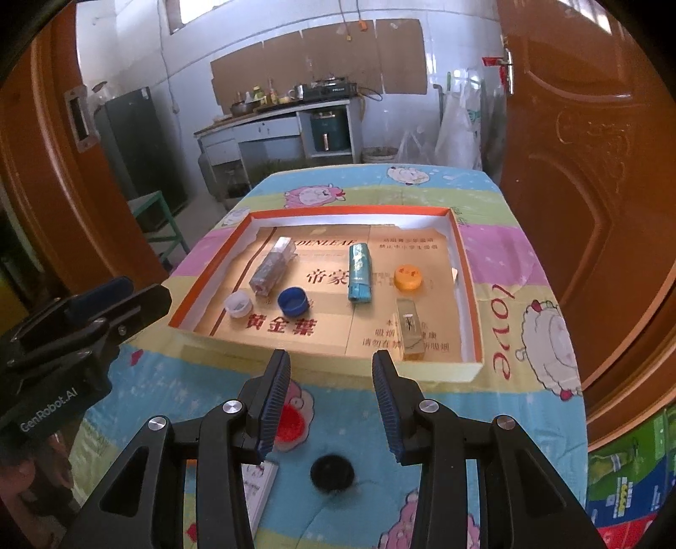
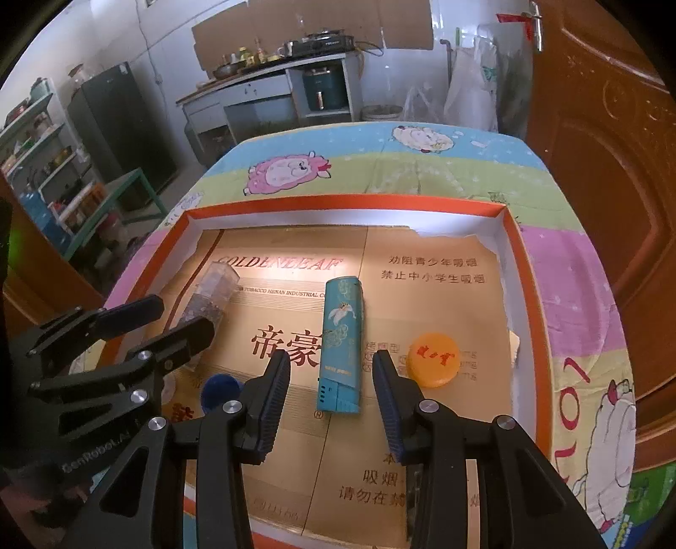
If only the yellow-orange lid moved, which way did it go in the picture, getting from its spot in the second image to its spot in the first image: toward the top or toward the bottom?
toward the top
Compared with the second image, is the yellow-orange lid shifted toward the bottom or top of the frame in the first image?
top
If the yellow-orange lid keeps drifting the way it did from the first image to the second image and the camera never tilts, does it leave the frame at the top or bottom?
bottom
